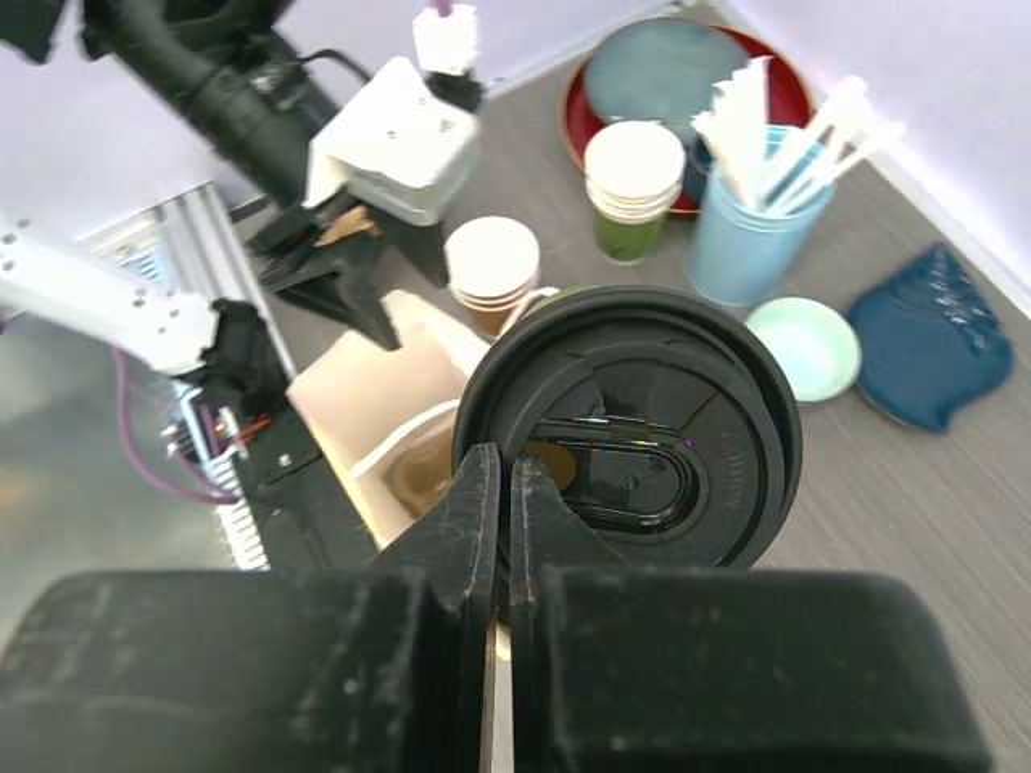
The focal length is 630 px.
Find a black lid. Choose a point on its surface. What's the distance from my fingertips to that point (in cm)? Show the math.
Where the fingertips would meet: at (506, 462), depth ≈ 14.9 cm
Black lid: at (656, 409), depth ≈ 14.8 cm
Ahead = object depth - fingertip depth = 14.8 - 14.9 = -0.1 cm
Right of the fingertips ≈ 3.5 cm
Down from the fingertips ≈ -1.2 cm
Total distance = sqrt(ahead^2 + right^2 + down^2) = sqrt((-0.1)^2 + 3.5^2 + (-1.2)^2) = 3.7 cm
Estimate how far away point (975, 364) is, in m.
0.617
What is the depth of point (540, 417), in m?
0.142
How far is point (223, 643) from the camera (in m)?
0.032
